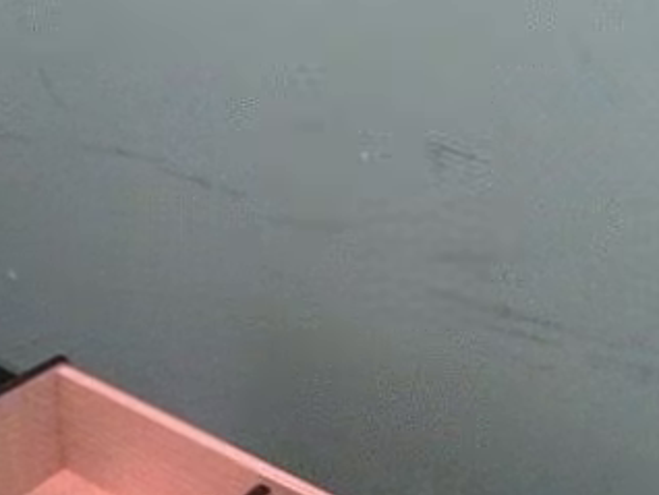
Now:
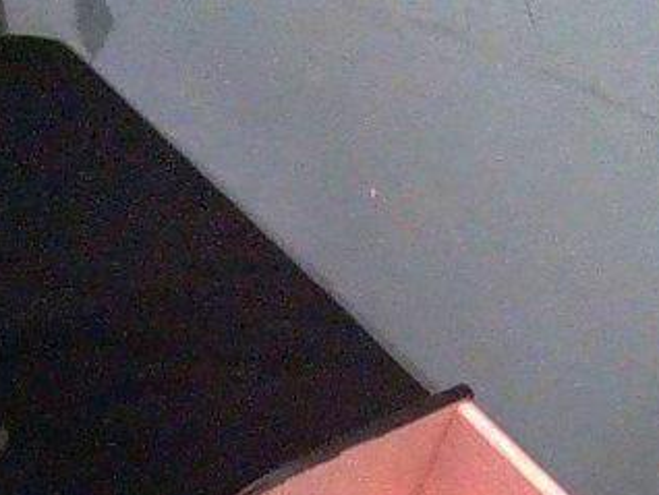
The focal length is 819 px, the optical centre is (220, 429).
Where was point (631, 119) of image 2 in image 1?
[147, 164]
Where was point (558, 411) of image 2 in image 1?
[189, 396]
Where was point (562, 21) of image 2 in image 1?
[84, 110]
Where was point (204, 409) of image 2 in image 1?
out of view
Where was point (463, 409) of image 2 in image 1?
[62, 371]
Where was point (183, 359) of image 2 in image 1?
out of view
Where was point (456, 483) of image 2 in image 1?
[79, 431]
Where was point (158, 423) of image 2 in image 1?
out of view
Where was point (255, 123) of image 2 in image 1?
out of view
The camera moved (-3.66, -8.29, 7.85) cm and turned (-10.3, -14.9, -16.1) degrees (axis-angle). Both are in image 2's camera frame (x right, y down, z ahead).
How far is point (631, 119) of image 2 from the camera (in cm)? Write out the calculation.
Match in image 1: (147, 164)
Lens distortion: small
With the camera's turn undone = (147, 164) rotated by (10.3, 14.9, 16.1) degrees = (470, 2)
Shift in x = 470 − 631 = -161 px
Pixels from centre = 470 − 220 = 250 px
Depth = (focal length × move right − pixels from centre × move ahead) ÷ shift = (819 × (-3.66) − 250 × 7.85) ÷ (-161) = (-2997.54 − 1962.5) ÷ (-161) = -4960.04 ÷ (-161) = 30.8 cm
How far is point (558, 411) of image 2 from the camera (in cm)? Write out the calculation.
Match in image 1: (189, 396)
Lens distortion: small
With the camera's turn undone = (189, 396) rotated by (10.3, 14.9, 16.1) degrees = (437, 267)
Shift in y = 267 − 411 = -144 px
Pixels from centre = 267 − 429 = -162 px
Depth = (focal length × move down − pixels from centre × move ahead) ÷ shift = (819 × (-8.29) − (-162) × 7.85) ÷ (-144) = (-6789.51 − (-1271.7)) ÷ (-144) = -5517.81 ÷ (-144) = 38.3 cm
